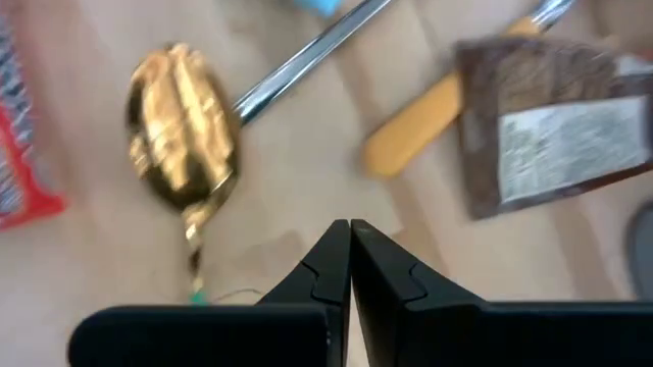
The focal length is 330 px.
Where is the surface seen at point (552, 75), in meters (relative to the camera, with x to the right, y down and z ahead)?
(0.101, -0.047, 0.146)

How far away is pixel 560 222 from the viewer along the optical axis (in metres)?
0.161

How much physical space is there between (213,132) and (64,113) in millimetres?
67

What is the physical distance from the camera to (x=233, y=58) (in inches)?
5.55

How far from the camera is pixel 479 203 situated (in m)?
0.152

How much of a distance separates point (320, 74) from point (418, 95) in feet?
0.148

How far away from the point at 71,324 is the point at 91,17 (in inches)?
4.98

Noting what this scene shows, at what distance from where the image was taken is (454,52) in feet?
0.495

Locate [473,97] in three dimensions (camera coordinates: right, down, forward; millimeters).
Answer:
(65, -37, 145)

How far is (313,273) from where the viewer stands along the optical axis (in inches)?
2.79

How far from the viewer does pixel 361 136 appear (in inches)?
5.83

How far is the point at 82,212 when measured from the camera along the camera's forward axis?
13.6 cm

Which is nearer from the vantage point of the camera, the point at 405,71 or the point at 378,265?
the point at 378,265

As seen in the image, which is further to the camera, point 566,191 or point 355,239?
point 566,191

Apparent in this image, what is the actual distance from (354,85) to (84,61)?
0.112 metres

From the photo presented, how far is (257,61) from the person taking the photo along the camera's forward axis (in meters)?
0.142

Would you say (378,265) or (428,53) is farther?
(428,53)

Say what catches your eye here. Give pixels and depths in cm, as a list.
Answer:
- yellow handle [425, 126]: 14.3 cm
